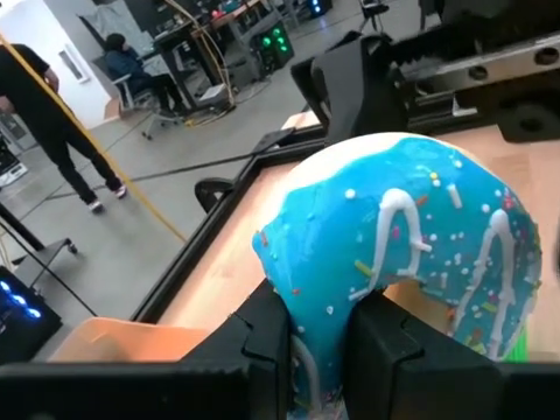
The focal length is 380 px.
Pointing the fingers straight at the donut at (x=407, y=257) calls for a shift of 0.017 m to the right and 0.021 m up.
In this image, the depth of the donut at (x=407, y=257) is roughly 0.075 m.
